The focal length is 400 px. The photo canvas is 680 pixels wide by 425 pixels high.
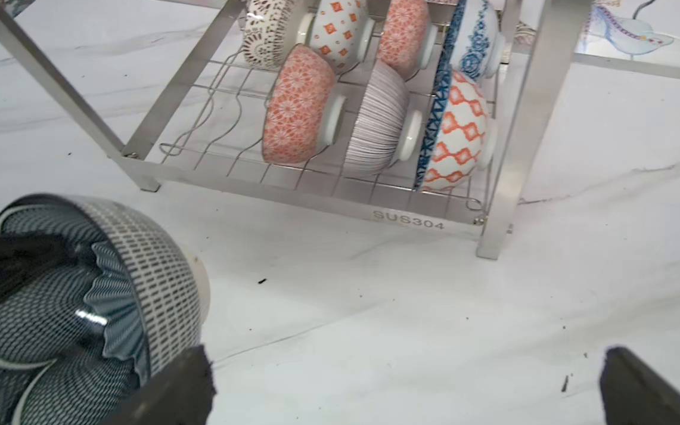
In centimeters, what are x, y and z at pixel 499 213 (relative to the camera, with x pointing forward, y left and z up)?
(31.1, -12.9, 0.0)

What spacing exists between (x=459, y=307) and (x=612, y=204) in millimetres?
195

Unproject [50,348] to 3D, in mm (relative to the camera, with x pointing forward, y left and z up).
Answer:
(229, 135, -57)

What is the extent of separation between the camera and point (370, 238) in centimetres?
41.8

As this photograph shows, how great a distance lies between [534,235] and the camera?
0.387m

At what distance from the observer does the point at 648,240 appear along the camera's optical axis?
1.193 feet

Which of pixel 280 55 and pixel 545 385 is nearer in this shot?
pixel 545 385

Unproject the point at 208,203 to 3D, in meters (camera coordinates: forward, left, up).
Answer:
(0.473, 0.140, 0.014)

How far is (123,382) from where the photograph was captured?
227mm

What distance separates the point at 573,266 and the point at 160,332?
352 mm

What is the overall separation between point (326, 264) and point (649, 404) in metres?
0.347

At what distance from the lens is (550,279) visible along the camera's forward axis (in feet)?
1.206

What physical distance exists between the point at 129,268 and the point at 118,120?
45.9 centimetres

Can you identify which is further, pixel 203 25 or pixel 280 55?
pixel 203 25

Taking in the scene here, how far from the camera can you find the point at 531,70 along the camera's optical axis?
0.629 ft

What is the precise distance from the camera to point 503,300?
368 millimetres

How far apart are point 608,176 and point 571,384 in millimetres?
208

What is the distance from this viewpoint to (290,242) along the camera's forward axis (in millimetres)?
433

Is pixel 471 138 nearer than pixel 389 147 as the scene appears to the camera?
Yes

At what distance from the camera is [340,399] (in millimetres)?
365

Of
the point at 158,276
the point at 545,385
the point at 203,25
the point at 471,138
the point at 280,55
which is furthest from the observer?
the point at 203,25

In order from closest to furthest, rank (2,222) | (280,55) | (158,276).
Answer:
1. (158,276)
2. (2,222)
3. (280,55)

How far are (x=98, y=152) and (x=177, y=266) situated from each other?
427mm
